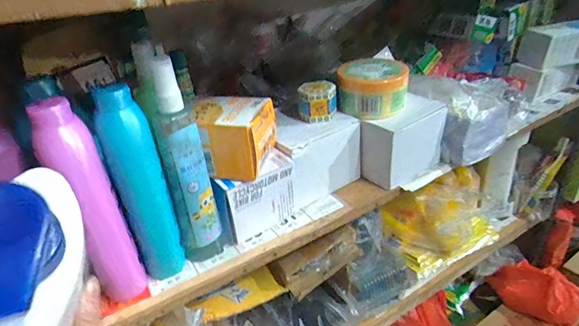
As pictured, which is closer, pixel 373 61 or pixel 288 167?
pixel 288 167

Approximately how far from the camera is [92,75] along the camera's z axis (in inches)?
18.96

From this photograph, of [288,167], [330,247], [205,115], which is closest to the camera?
[205,115]

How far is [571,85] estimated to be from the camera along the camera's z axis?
753 millimetres

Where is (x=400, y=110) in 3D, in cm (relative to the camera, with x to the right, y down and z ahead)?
(15.2, -7.2, 51.2)

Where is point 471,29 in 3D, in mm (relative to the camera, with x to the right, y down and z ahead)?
(342, -251, 703)

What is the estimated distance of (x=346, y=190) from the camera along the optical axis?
0.518 m

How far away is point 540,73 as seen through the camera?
2.320 ft

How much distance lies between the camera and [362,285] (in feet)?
2.157

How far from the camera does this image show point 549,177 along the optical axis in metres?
0.835

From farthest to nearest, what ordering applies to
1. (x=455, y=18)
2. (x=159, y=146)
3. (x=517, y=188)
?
(x=517, y=188) → (x=455, y=18) → (x=159, y=146)

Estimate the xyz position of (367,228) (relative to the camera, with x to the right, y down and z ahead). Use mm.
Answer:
(122, 103, 584)

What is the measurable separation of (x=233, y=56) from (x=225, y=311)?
36.1 centimetres

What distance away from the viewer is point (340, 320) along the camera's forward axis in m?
0.573

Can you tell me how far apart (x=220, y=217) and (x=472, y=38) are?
0.611m

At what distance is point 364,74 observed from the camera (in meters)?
0.510

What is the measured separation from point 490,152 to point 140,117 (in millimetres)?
497

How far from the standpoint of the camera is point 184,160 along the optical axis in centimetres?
35.6

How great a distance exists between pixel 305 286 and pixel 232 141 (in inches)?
9.26

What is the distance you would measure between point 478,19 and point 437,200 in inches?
13.37

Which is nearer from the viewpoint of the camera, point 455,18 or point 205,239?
point 205,239

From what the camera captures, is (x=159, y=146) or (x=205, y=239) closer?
(x=159, y=146)

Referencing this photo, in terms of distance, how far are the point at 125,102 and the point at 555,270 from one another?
1077mm
